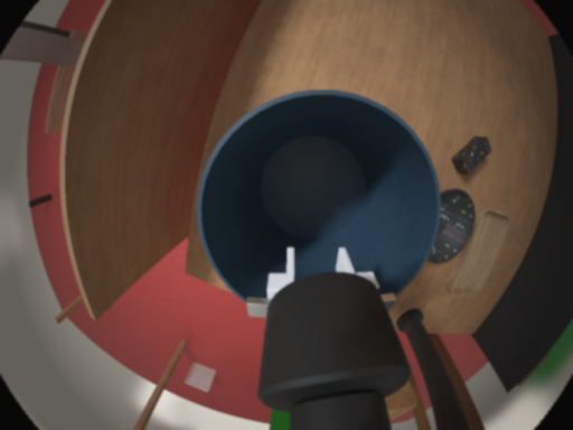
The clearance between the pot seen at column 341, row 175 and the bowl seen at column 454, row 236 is 100 mm.
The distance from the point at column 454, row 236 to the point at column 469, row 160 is 184 mm.
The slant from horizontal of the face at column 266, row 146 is 81°.
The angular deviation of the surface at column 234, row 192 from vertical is 5°.
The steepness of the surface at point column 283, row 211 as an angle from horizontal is 0°.
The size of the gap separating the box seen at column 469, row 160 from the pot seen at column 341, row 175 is 218 mm.
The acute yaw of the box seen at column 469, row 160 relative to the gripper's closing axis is 40°.
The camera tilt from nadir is 18°.
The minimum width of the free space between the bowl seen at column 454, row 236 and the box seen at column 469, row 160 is 43 mm.
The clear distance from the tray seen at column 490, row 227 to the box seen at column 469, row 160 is 127 mm.
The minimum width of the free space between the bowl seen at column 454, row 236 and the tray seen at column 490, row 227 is 54 mm.
